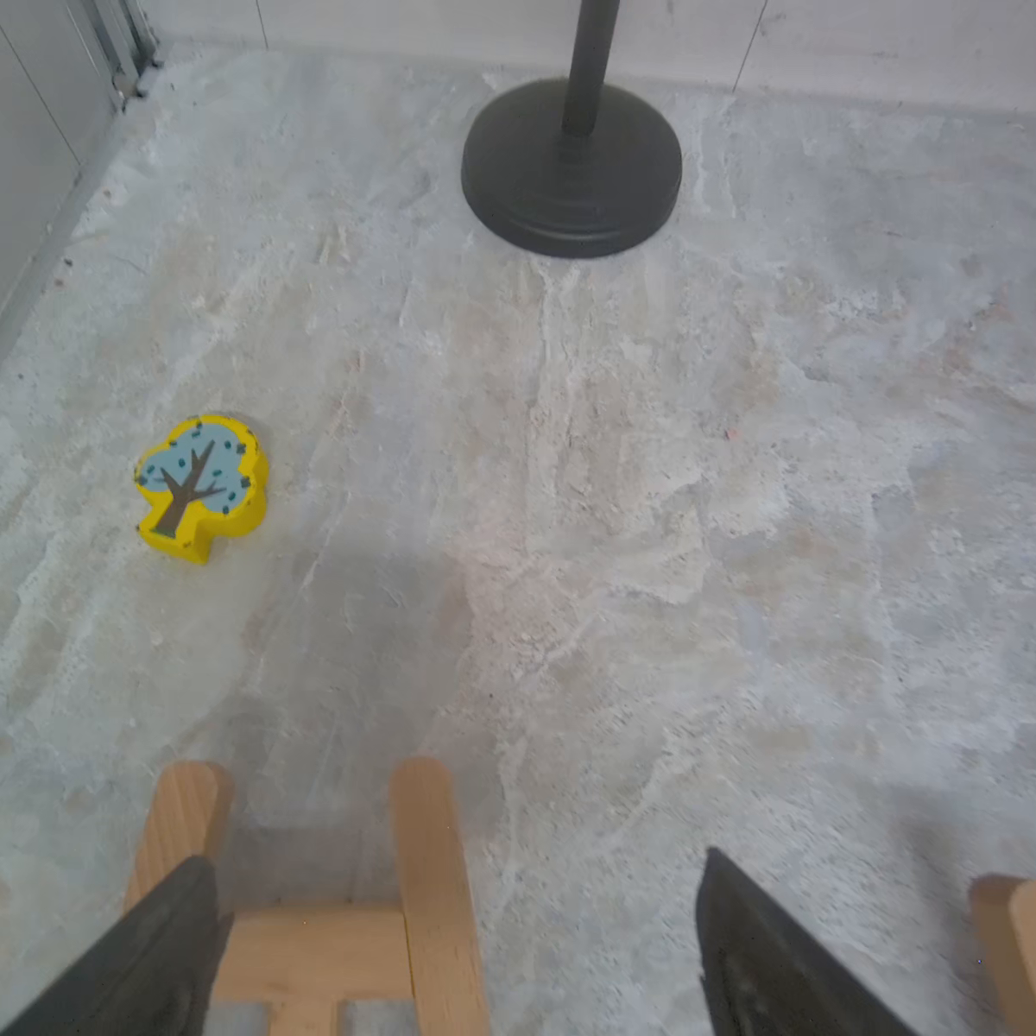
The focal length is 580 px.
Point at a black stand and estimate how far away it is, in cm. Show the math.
Position in the image: (571, 178)
Endpoints: (462, 184), (648, 106)
Size in the image = sqrt((648 - 462)^2 + (184 - 106)^2) = 202 px
Real size: about 10.6 cm
Distance from the camera = focal length * real size / size in the image = 580 * 10.6 / 202 = 30.4 cm
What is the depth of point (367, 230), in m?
0.296
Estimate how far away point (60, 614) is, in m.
0.217
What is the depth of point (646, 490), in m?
0.237
